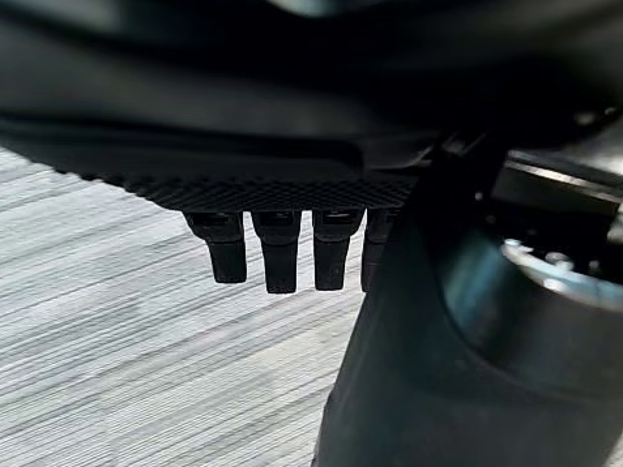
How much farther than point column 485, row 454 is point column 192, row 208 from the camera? 2.4 centimetres
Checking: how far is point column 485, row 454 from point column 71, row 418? 72.1 centimetres
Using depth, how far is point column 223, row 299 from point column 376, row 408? 63.8 centimetres
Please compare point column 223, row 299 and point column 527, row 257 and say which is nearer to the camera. Point column 527, row 257
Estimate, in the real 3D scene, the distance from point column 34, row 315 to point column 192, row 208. 72.1 centimetres
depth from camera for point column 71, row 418 60.4 centimetres
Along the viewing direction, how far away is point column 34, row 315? 64.7 centimetres
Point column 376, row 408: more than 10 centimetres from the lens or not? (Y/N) N
